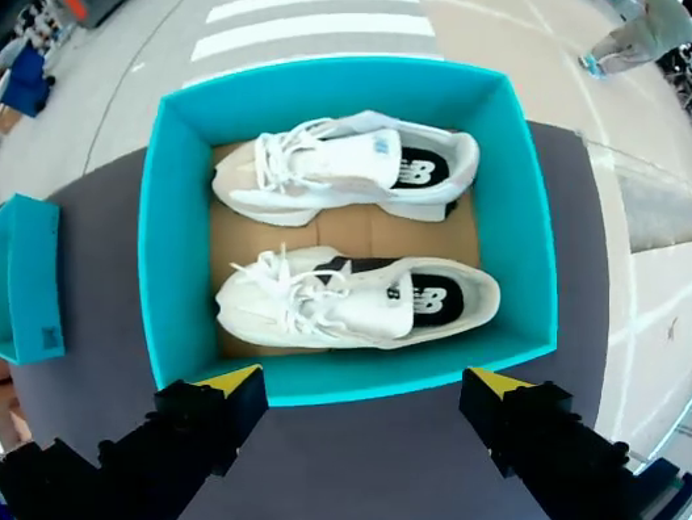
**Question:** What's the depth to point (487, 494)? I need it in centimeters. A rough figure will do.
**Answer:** 31 centimetres

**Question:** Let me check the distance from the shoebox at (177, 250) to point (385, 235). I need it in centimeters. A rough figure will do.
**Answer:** 24 centimetres

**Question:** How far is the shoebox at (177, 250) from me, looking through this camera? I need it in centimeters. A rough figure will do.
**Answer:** 25 centimetres

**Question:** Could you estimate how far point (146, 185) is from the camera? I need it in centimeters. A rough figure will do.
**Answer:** 20 centimetres

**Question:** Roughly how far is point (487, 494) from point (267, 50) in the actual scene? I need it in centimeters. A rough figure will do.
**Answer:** 180 centimetres

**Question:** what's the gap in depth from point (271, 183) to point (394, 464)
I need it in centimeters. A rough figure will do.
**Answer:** 6 centimetres

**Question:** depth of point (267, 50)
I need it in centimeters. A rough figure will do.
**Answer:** 107 centimetres

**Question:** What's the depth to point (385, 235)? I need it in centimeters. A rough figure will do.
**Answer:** 34 centimetres

